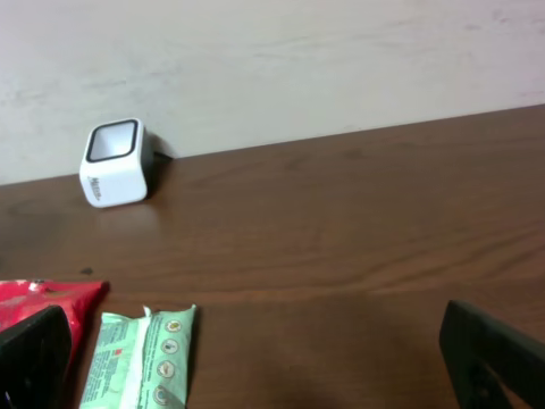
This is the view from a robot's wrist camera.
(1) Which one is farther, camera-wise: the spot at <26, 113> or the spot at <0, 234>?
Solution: the spot at <26, 113>
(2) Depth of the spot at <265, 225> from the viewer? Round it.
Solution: 0.42m
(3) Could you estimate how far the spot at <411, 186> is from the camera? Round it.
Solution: 0.45m
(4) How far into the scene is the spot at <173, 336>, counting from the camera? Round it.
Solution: 0.27m
